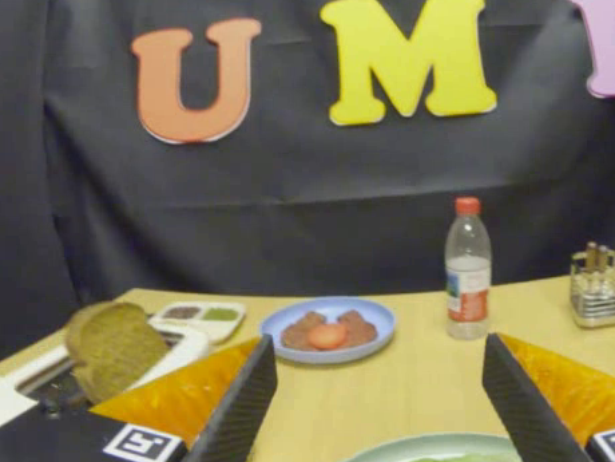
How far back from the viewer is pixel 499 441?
32.1 cm

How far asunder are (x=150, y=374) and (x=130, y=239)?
774mm

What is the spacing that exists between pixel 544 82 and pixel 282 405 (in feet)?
2.798

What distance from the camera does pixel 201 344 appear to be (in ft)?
1.115

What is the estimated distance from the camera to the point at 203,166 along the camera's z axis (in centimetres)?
92.4

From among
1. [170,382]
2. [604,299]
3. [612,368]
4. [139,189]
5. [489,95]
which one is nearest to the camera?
[170,382]

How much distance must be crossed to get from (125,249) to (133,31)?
60.1 centimetres

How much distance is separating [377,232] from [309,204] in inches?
6.20

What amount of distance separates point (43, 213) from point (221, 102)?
536 mm

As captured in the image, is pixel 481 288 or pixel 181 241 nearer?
pixel 481 288

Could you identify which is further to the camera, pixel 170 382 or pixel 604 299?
pixel 604 299

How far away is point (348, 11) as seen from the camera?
32.02 inches

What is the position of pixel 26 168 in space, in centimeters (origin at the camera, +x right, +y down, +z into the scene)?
(-67.6, -12.0, 84.5)

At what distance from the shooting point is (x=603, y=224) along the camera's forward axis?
82.1 cm

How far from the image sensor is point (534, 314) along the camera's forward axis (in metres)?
0.603

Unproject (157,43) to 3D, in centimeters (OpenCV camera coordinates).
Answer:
(-38.0, -47.8, 88.8)

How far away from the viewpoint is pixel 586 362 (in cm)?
43.6

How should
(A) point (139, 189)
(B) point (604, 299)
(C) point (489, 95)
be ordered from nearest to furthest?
1. (B) point (604, 299)
2. (C) point (489, 95)
3. (A) point (139, 189)

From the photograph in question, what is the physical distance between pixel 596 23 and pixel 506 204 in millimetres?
531

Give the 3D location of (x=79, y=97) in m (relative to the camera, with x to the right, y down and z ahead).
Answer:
(-0.571, -0.327, 0.890)

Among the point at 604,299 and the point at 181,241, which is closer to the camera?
the point at 604,299

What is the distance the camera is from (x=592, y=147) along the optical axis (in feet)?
2.543

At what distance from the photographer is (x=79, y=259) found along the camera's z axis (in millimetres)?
970
